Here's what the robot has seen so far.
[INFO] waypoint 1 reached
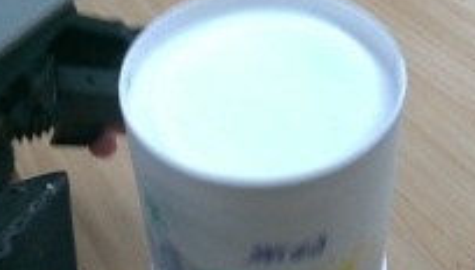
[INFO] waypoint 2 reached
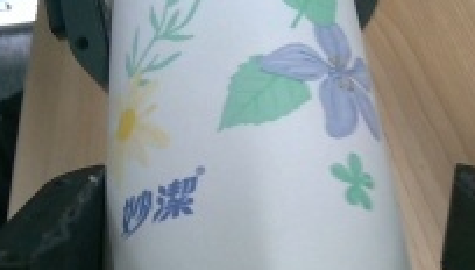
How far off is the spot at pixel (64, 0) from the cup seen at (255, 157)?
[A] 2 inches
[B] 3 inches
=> B
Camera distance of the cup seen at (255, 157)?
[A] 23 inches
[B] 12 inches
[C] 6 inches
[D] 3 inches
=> D
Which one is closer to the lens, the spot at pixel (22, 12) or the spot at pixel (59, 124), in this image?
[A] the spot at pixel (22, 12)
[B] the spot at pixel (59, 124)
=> B
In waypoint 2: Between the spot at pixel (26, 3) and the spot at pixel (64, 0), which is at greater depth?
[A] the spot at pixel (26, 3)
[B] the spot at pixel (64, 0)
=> A
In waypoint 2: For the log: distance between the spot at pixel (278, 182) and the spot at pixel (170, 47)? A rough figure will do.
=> 1 inch
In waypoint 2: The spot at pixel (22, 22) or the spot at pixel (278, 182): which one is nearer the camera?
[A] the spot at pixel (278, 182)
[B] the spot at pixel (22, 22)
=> A
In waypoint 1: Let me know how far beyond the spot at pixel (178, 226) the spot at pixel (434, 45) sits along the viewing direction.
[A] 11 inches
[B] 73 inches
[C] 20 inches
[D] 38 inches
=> A
